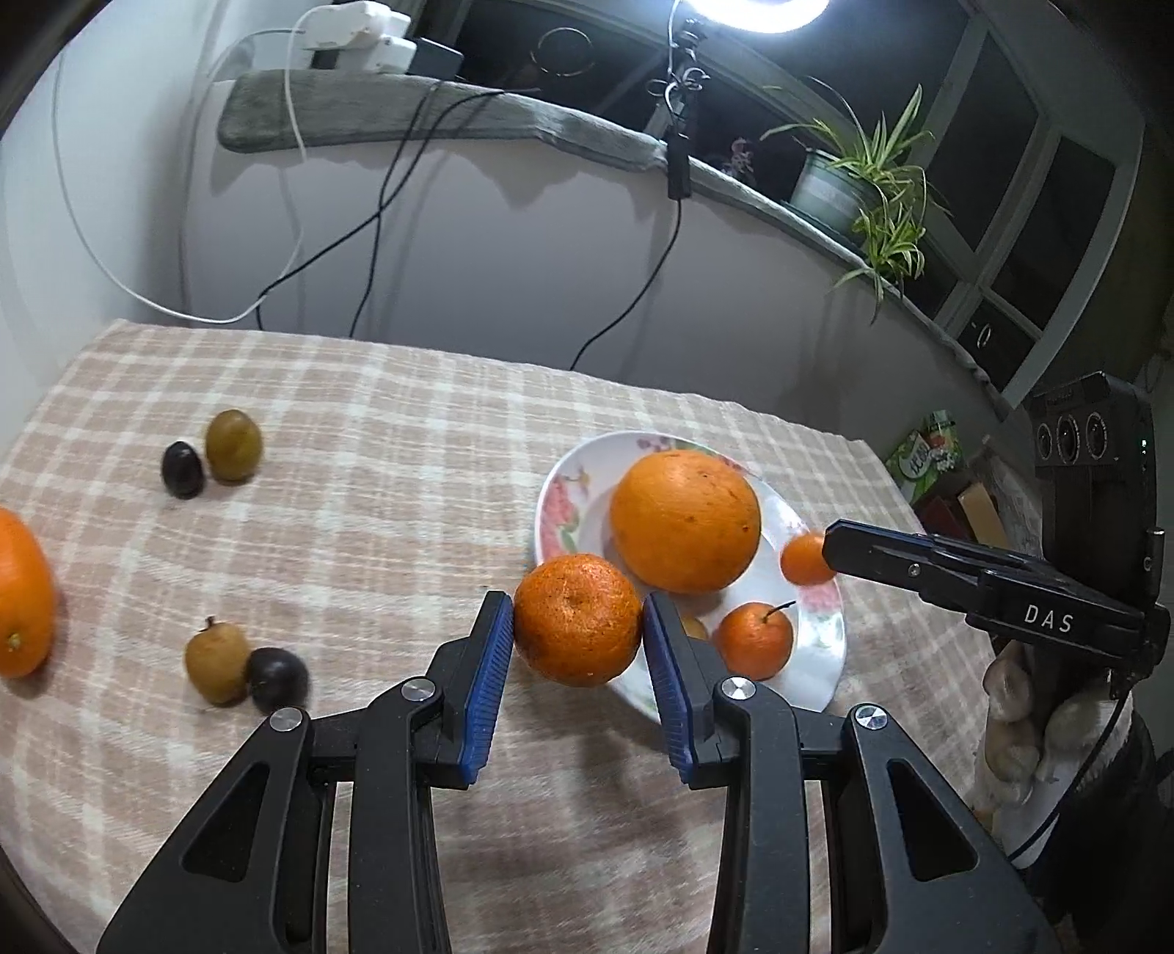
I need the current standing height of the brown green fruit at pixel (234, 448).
2.7 cm.
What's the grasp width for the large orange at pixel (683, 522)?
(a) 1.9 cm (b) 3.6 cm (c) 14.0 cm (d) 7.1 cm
d
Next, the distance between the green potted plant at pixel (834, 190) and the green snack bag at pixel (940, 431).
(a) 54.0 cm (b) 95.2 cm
a
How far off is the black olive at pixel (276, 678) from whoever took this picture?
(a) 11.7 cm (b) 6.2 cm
a
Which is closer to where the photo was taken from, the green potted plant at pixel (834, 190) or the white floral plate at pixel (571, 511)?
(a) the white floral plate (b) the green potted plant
a
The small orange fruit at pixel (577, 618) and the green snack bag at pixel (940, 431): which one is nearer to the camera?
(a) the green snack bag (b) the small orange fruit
b
